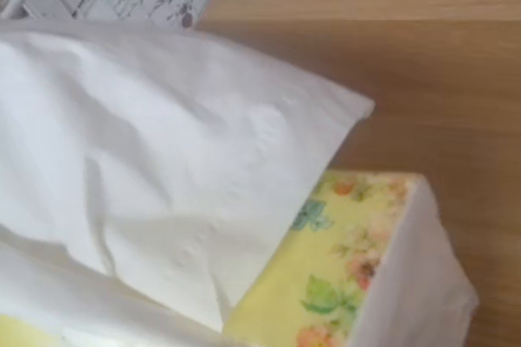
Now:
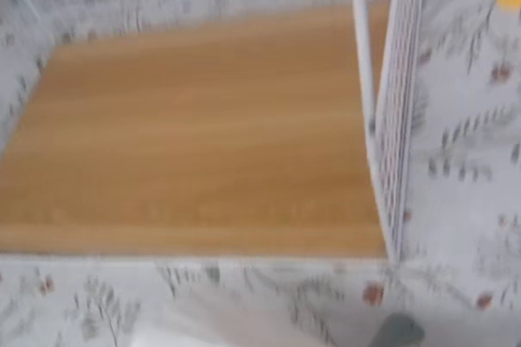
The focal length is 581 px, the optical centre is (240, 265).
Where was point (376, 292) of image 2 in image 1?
out of view
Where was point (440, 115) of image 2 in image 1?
out of view
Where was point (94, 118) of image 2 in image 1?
hidden
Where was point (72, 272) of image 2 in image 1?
out of view
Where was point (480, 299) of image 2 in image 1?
out of view
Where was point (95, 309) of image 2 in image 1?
out of view
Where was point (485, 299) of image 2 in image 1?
out of view
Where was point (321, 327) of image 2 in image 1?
out of view
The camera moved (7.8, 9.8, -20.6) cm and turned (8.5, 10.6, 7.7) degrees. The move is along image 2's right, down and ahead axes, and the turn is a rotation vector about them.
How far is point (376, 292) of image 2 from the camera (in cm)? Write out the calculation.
In image 1: out of view, so can't triangulate
Estimated depth ≈ 30.2 cm
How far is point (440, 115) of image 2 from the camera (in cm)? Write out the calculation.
In image 1: out of view, so can't triangulate
Estimated depth ≈ 34.6 cm
